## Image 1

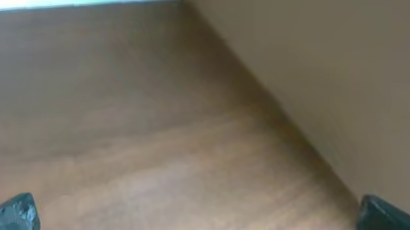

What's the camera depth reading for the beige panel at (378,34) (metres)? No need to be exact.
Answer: 0.51 metres
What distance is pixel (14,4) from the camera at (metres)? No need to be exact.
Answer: 0.69 metres
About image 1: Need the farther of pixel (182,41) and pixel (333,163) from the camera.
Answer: pixel (182,41)
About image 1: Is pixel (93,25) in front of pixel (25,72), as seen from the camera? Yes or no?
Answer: no
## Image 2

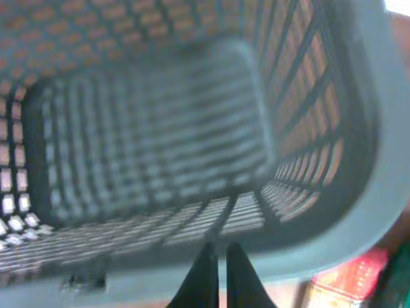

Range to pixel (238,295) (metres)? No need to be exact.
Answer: 0.06 metres
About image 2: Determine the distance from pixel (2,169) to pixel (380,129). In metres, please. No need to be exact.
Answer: 0.44 metres
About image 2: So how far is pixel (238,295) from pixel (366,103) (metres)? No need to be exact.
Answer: 0.11 metres
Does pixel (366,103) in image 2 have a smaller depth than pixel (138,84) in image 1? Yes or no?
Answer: yes
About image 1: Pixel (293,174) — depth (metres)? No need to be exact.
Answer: 0.60 metres
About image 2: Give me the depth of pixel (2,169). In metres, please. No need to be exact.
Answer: 0.38 metres
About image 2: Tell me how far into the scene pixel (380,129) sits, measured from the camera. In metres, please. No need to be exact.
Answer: 0.12 metres
